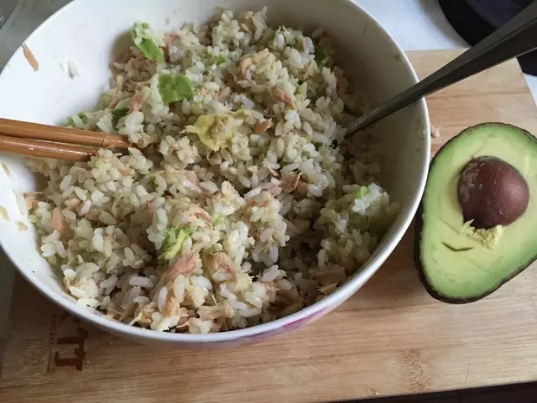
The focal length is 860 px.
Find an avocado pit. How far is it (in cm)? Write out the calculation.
Position in the image: (491, 192)
Endpoints: (464, 165), (517, 218)
Span in the image = sqrt((517 - 464)^2 + (218 - 165)^2) = 75 px
True span: about 3.6 cm
Depth = focal length * true span / span in the image = 860 * 3.6 / 75 = 41.3 cm
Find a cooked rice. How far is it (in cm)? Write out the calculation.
Position in the image: (215, 182)
Endpoints: (66, 279), (353, 95)
Span in the image = sqrt((353 - 66)^2 + (279 - 95)^2) = 341 px
True span: about 15.5 cm
Depth = focal length * true span / span in the image = 860 * 15.5 / 341 = 39.1 cm
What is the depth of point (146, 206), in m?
0.384
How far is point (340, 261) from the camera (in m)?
0.380
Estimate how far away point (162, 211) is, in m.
0.373
